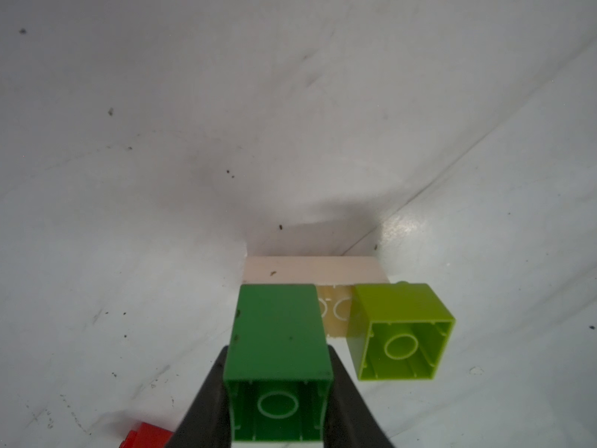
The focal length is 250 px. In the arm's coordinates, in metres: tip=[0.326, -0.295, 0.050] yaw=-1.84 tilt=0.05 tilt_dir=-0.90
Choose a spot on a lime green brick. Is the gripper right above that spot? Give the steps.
Lime green brick: pixel (400, 325)
Going straight down, the gripper lands at: (279, 360)
Gap right in the picture ~ 0.045 m
Gap up in the picture ~ 0.013 m
Picture right, in the arm's axes = (cos(yaw), sin(yaw)) = (cos(-1.84), sin(-1.84)) = (-0.266, -0.964)
Picture up, in the arm's axes = (-sin(yaw), cos(yaw)) = (0.964, -0.266)
Move = gap right * picture right + gap up * picture up = 0.045 * (-0.266, -0.964) + 0.013 * (0.964, -0.266) = (0.001, -0.047) m
Goal = tip + move = (0.326, -0.295) + (0.001, -0.047) = (0.327, -0.342) m
Length of the move = sqrt(0.001**2 + (-0.047)**2) = 0.047 m
Lined up (within 0.02 m)? 0.047 >= 0.02, so no
